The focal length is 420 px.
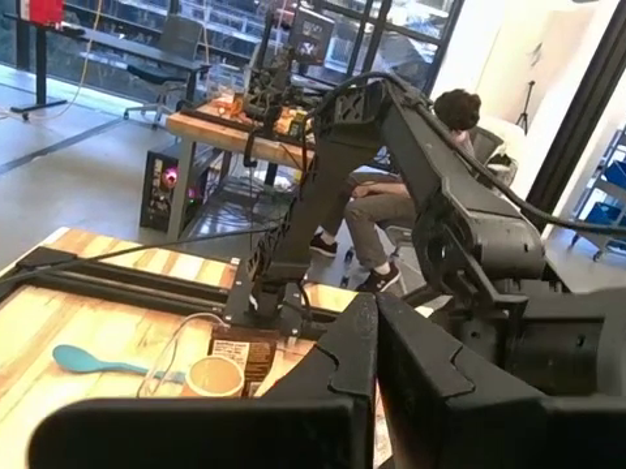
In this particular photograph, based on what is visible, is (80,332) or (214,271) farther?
(214,271)

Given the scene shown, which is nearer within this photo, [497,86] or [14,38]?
[497,86]

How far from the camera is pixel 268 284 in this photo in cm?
66.6

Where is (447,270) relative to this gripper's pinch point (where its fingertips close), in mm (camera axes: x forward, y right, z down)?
(151, 68, 2)

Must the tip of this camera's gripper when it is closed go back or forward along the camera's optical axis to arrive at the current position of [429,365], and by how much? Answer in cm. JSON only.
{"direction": "back", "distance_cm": 4.2}

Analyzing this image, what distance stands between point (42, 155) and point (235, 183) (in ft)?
4.504

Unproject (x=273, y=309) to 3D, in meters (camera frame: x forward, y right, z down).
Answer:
(0.683, -0.063, 0.121)

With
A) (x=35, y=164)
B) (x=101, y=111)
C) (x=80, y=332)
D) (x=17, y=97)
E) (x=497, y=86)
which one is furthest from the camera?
(x=101, y=111)

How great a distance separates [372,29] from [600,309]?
3704 millimetres

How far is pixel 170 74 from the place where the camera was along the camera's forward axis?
3788 millimetres

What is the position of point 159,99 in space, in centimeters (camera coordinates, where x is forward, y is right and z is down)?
(411.5, -144.9, -128.2)

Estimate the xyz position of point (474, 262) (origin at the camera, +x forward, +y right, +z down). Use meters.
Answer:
(0.245, 0.096, 0.017)

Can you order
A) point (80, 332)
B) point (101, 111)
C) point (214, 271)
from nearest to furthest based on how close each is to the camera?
point (80, 332) → point (214, 271) → point (101, 111)

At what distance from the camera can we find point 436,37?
137.78 inches

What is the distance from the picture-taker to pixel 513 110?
3.598 metres

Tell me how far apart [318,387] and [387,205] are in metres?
1.999

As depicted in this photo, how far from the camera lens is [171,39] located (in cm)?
374.2

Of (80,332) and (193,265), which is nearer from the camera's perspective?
(80,332)

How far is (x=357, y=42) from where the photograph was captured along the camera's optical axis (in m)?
3.465

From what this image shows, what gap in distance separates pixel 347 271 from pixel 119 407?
255.4cm

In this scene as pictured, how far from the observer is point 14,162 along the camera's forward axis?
2.897m

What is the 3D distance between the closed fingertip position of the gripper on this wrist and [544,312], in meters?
0.151

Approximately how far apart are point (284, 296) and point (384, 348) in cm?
64.4

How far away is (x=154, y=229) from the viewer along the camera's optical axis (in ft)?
8.324

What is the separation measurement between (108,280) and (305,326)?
0.325m

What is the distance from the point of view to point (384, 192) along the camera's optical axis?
6.599ft

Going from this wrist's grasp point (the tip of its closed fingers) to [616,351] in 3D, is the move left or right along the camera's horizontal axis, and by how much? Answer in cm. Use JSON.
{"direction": "right", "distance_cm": 11.4}
